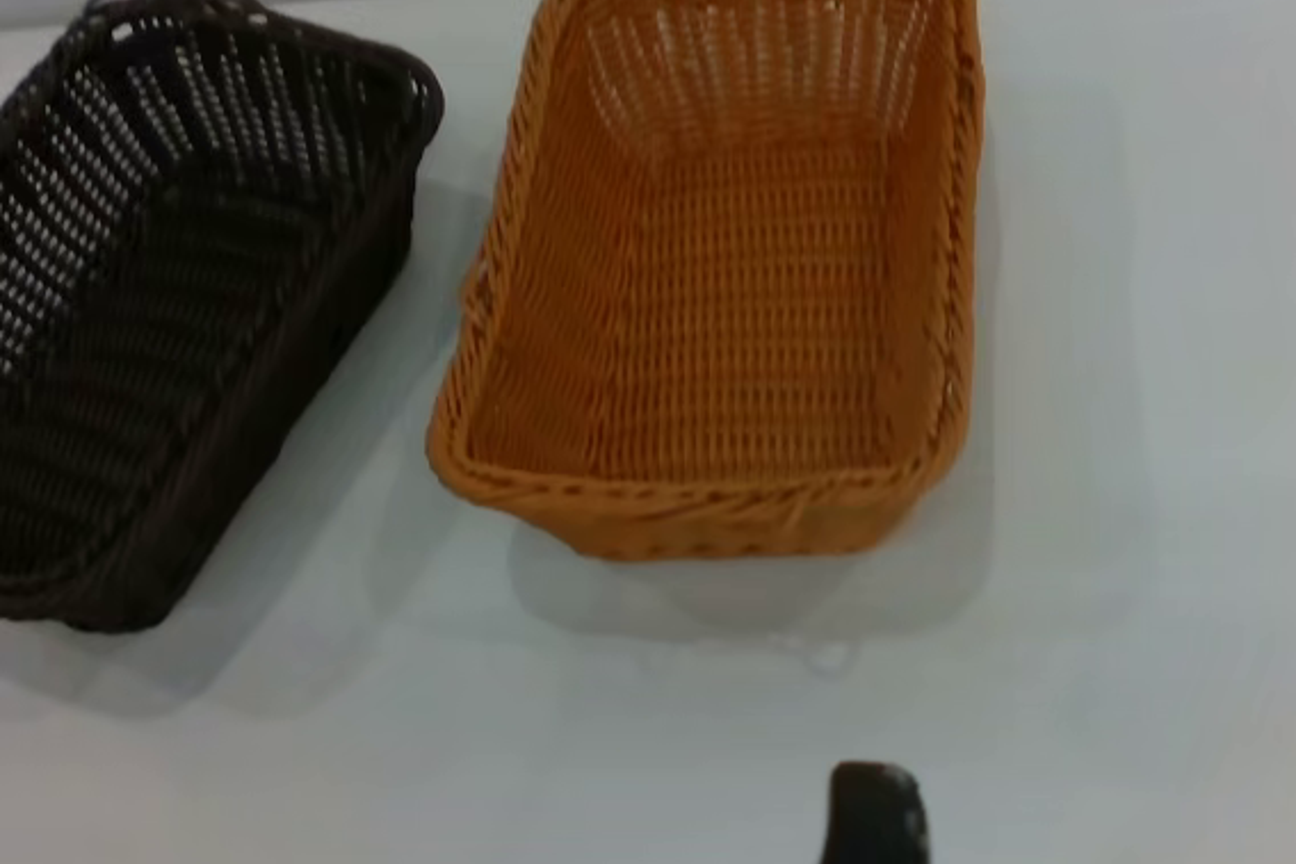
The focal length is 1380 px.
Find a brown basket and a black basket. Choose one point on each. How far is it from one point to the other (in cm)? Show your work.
Brown basket: at (731, 267), depth ≈ 63.4 cm
Black basket: at (192, 302), depth ≈ 67.6 cm
Difference in the image plane ≈ 26.0 cm
Depth difference = 67.6 - 63.4 = 4.2 cm
Distance = √(difference in the image plane² + depth difference²) = √(26.0² + 4.2²) = 26.3 cm
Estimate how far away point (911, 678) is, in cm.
51.4
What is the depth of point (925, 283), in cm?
51.8
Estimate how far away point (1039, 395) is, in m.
0.572
